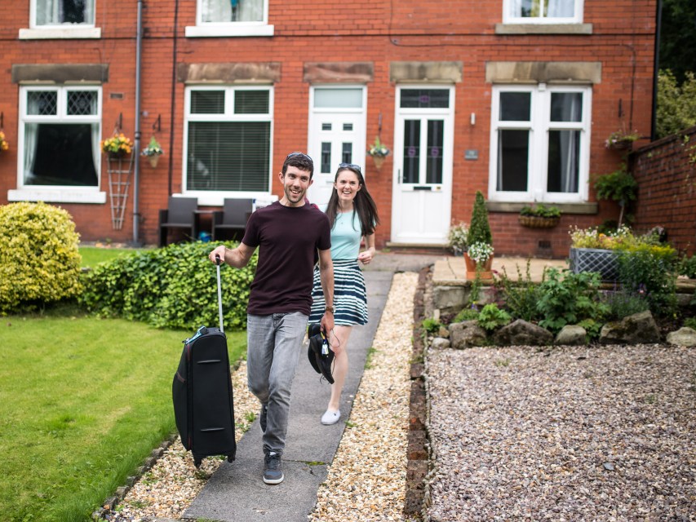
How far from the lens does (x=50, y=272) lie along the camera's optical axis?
293 inches

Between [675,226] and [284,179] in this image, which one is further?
[675,226]

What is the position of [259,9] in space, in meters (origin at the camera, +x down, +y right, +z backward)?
(-4.68, -1.66, -12.73)

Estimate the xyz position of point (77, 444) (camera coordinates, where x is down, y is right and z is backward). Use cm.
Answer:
(115, -169, -424)

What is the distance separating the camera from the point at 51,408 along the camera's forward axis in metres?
4.85

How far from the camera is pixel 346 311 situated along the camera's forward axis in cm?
467

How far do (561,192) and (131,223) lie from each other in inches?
311

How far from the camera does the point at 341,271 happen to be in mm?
4726

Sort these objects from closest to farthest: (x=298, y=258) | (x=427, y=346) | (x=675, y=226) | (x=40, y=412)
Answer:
(x=298, y=258)
(x=40, y=412)
(x=427, y=346)
(x=675, y=226)

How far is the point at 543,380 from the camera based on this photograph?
200 inches

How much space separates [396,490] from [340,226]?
1.81 metres

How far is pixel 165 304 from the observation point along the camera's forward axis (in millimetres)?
7128

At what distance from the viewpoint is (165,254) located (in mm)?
7623

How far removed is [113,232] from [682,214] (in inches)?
381

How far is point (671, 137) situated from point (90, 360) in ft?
26.5

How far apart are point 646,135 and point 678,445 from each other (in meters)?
8.88

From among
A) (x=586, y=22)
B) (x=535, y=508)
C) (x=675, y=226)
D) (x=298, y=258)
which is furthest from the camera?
(x=586, y=22)

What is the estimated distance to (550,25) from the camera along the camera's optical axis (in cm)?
1169

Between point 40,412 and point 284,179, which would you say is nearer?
point 284,179

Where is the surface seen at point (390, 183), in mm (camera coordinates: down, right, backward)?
(-1360, 747, -12098)

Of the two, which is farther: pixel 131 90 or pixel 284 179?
pixel 131 90

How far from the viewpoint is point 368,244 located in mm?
4995

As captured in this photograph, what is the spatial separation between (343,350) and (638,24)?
9.58 m
